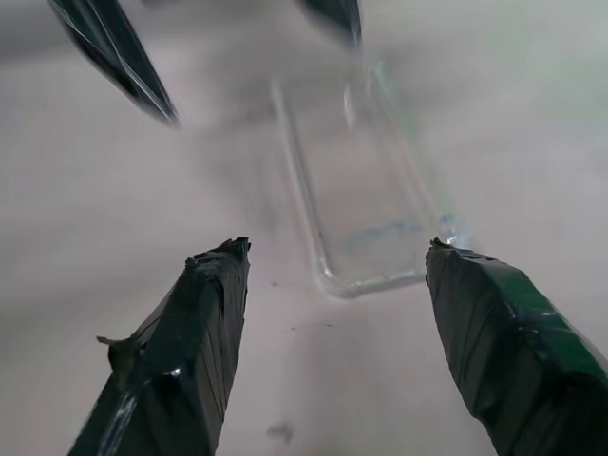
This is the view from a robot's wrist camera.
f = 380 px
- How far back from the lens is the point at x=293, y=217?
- Estimated at 15.4cm.
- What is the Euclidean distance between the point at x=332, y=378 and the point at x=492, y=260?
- I get 5.7cm.
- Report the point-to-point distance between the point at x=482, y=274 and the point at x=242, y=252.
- Roughly 5.6cm.
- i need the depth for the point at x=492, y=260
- That's 8.0cm.
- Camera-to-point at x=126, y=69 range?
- Maybe 11.0cm.
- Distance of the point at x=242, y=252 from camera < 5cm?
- No.
